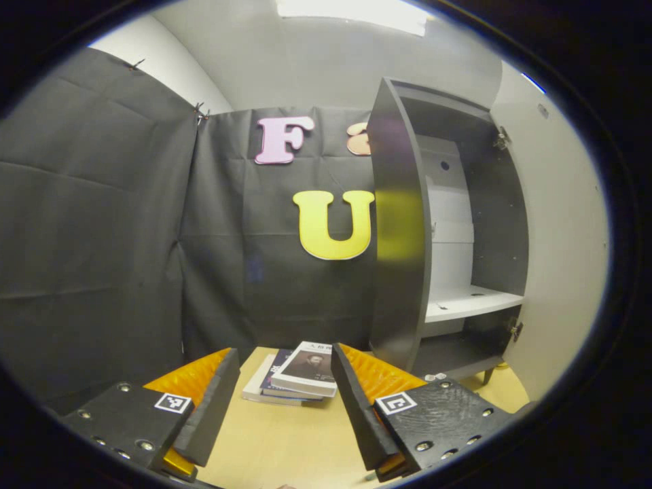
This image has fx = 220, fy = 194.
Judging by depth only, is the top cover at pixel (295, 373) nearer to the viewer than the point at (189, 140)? Yep.
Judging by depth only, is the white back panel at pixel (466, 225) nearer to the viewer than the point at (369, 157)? Yep.
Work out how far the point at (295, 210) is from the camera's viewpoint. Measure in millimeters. 486 millimeters.
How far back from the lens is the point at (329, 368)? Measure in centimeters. 28.6 centimeters.
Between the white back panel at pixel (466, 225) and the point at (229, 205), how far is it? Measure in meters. 0.529 meters.
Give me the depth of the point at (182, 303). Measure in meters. 0.415 meters.
